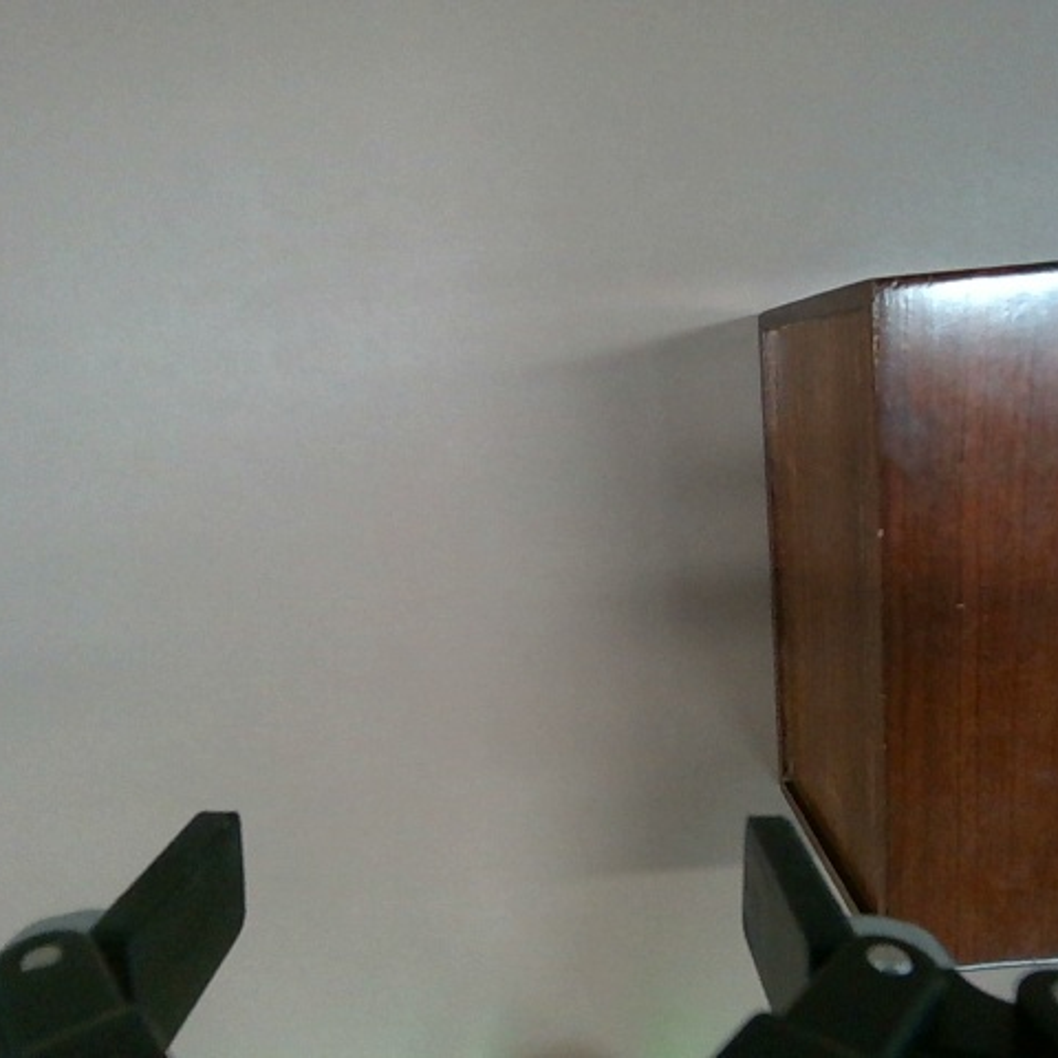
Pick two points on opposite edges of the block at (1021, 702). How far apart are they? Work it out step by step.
Actual size ≈ 33.6 cm
Edges: (1001, 269), (1033, 954)
Size in the image = √((1033 − 1001)² + (954 − 269)²) = 686 px
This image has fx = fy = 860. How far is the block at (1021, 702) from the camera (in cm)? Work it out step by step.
Distance = focal length × actual size ÷ size in the image = 860 × 33.6 ÷ 686 = 42.1 cm
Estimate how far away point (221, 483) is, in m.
0.607
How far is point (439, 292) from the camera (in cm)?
58.2
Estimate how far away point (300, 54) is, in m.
0.556
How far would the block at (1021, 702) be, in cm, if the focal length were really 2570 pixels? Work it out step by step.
Distance = focal length × actual size ÷ size in the image = 2570 × 33.6 ÷ 686 = 125.9 cm
